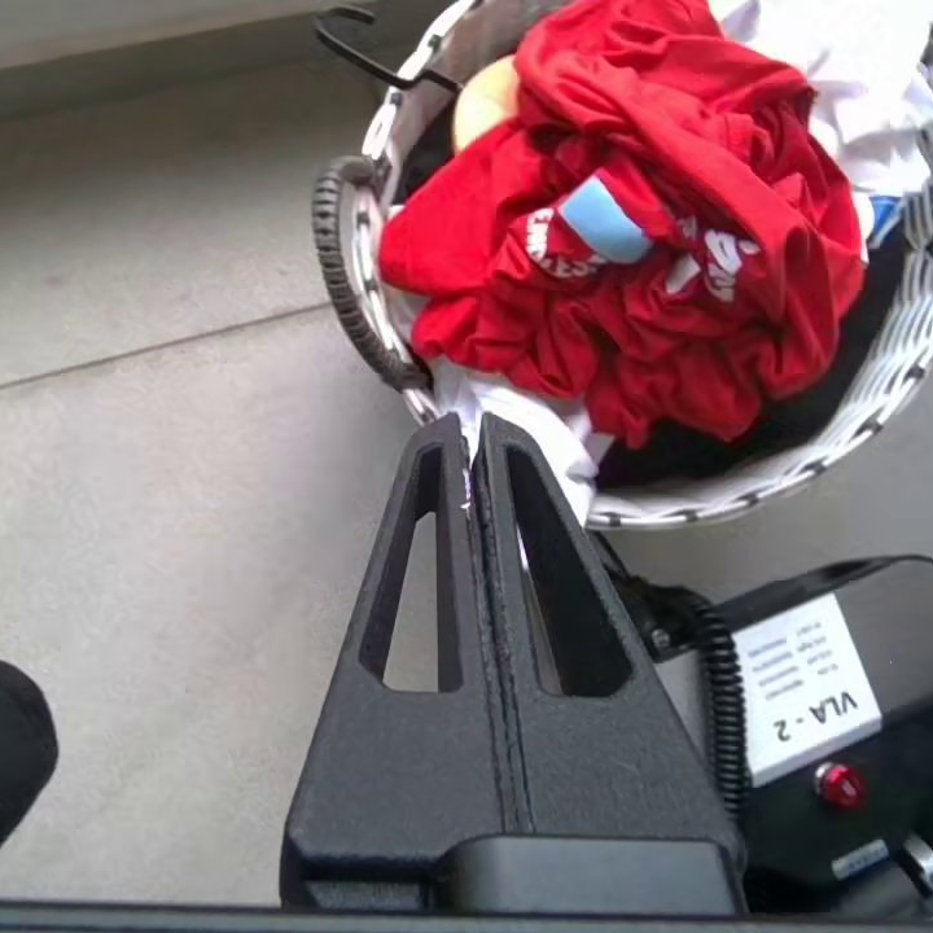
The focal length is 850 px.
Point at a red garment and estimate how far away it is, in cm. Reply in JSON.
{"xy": [683, 332], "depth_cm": 40.3}
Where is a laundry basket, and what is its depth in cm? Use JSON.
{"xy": [919, 328], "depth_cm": 49.6}
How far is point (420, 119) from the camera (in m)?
0.489
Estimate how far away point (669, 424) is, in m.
0.513
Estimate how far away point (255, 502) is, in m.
0.762
